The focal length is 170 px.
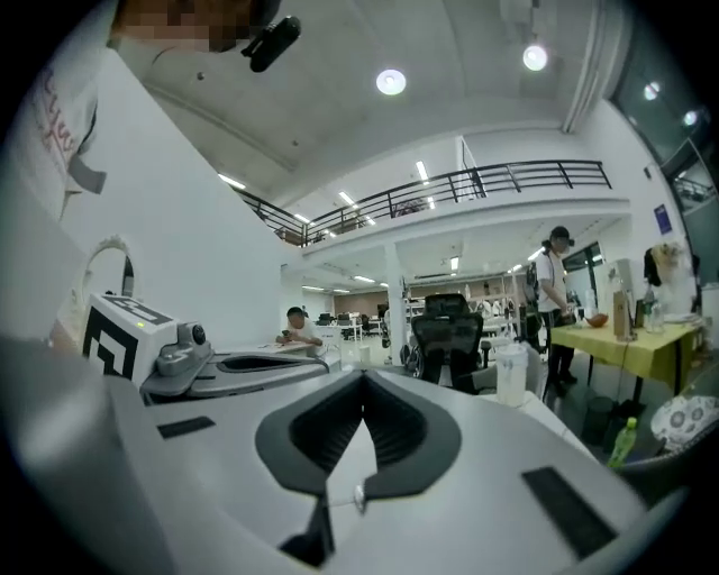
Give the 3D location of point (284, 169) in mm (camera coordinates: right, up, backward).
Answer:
(-2454, 3750, -4394)

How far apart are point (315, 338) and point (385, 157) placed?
4.75 meters

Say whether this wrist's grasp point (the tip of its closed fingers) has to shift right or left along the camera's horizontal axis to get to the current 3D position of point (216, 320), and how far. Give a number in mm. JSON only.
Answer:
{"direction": "left", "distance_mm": 1292}

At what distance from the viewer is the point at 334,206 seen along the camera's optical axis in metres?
6.76

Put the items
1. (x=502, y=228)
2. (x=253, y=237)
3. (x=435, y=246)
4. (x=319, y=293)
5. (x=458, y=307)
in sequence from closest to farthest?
(x=458, y=307), (x=253, y=237), (x=502, y=228), (x=435, y=246), (x=319, y=293)

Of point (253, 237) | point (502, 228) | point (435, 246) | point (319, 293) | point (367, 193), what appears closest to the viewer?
point (253, 237)

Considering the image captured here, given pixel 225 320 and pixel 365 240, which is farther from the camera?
pixel 365 240

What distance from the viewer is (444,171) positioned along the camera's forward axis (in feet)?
15.75

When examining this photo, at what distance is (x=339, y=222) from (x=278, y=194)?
10.444 feet

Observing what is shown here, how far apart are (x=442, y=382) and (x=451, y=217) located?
275.6cm

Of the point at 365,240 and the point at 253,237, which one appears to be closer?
the point at 253,237

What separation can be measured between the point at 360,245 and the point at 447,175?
2.39 metres

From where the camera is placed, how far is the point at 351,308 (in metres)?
7.36

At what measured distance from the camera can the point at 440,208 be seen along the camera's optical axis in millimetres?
2739

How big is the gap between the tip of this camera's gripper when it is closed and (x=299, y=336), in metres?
1.70

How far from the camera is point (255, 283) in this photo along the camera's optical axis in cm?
170.0

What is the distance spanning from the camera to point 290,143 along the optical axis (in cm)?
365.8

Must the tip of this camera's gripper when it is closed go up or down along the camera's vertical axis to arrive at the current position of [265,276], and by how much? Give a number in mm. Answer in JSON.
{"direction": "up", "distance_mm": 191}

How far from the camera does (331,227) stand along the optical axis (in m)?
4.31

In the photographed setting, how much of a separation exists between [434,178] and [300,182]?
404.2 centimetres

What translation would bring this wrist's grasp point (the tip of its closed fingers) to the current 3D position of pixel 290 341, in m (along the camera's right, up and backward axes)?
(-0.741, -0.500, -1.518)

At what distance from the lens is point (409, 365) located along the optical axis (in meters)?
2.55

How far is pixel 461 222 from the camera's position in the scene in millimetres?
2652

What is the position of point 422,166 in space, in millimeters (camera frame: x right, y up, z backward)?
(1967, 4005, -4703)

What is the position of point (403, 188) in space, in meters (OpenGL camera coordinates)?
(0.900, 2.219, -3.373)

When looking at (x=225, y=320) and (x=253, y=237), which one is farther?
(x=253, y=237)

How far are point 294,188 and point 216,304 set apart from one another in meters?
5.16
